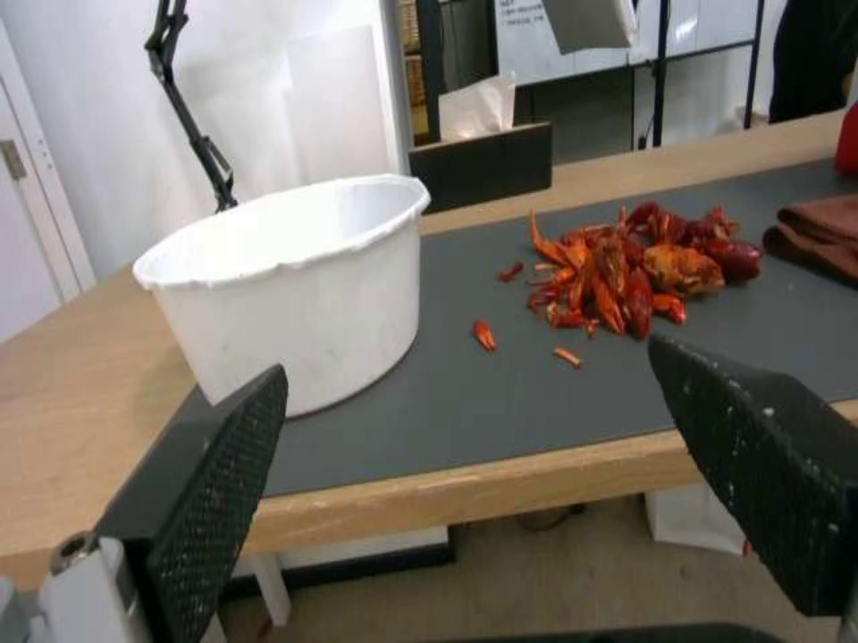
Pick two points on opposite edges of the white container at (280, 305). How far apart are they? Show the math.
Real size ≈ 18.0 cm
Edge pixels: (180, 345), (418, 252)
Apparent size = √((418 - 180)² + (345 - 252)²) = 256 px
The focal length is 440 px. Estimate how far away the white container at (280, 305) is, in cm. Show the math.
Distance from the camera = focal length · real size / apparent size = 440 · 18.0 / 256 = 30.9 cm
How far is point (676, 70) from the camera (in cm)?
267.3
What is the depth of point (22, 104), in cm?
69.3
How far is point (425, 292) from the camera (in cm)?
44.4
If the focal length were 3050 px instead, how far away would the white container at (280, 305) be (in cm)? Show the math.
Distance from the camera = focal length · real size / apparent size = 3050 · 18.0 / 256 = 214.5 cm
